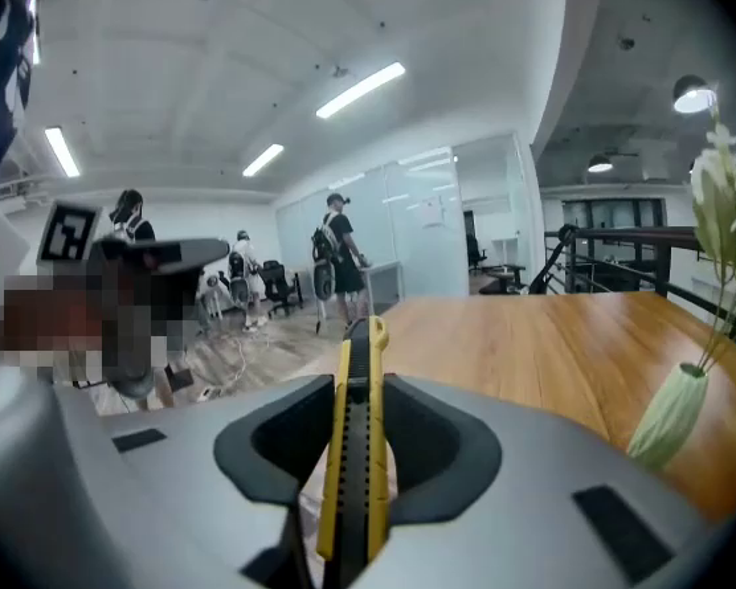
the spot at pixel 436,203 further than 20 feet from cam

no

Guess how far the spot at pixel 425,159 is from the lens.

The estimated depth of the spot at pixel 425,159 from the camera is 8.8 feet.

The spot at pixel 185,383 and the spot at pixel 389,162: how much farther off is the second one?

Subtracting the depth of the spot at pixel 185,383 from that of the spot at pixel 389,162 gives 4.1 feet.

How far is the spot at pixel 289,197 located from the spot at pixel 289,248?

The segment joining the spot at pixel 289,197 and the spot at pixel 289,248 has a length of 4.4 feet.

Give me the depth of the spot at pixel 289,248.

Judging by eye, the spot at pixel 289,248 is 16.5 feet from the camera.

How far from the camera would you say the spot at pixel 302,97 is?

Along the camera's viewing axis, the spot at pixel 302,97 is 7.7 feet out.

